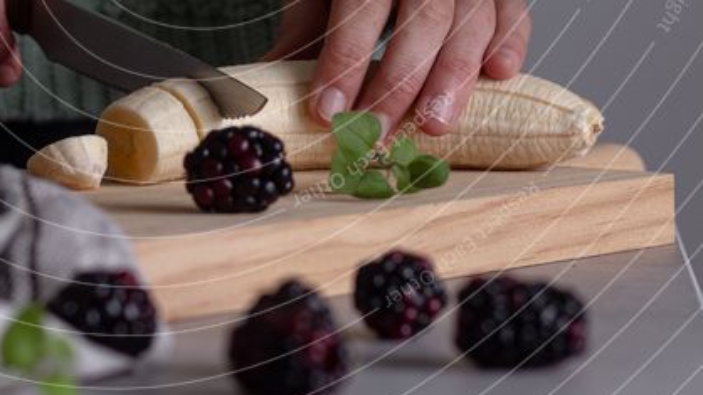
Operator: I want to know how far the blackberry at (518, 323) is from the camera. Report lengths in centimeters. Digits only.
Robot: 62.4
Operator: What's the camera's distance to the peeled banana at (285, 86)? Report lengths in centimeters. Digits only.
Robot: 79.9
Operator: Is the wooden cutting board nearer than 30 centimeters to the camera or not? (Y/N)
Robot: N
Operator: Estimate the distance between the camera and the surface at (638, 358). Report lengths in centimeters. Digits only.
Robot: 63.4
